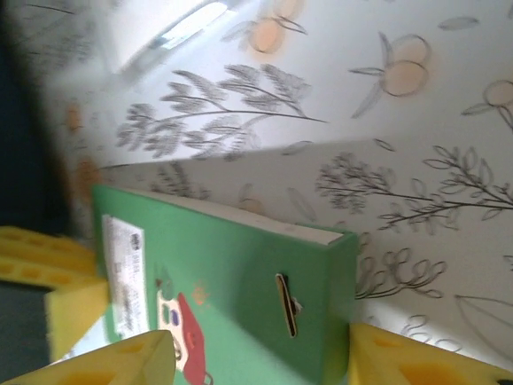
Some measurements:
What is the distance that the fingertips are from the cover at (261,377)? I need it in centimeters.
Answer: 1.1cm
